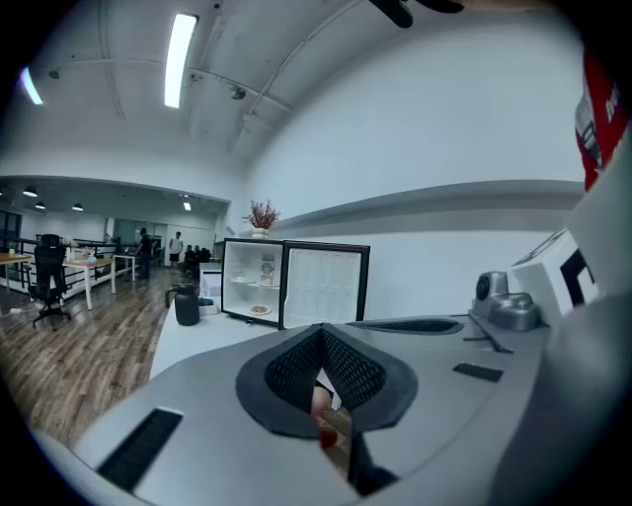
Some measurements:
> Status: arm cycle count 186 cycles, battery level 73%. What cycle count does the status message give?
186 cycles
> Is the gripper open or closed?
It looks mostly closed.
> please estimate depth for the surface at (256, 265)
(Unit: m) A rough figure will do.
Approximately 1.01 m.
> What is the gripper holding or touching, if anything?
Something like a fingertip with a red nail and a tan object shows at the gripper's tips, but it's not clear whether they are being gripped.
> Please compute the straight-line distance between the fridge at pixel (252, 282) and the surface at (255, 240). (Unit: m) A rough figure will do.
Approximately 0.26 m.
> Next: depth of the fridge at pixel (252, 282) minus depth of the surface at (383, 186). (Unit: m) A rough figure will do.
Approximately 0.17 m.
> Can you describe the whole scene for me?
A gripper is in the foreground above a white surface, with a small open fridge and a dark jug behind it. To the left is a large office with a wood-look floor, desks, a black office chair and a few people in the background. The walls and ceiling are pale, with bright strip lights overhead.
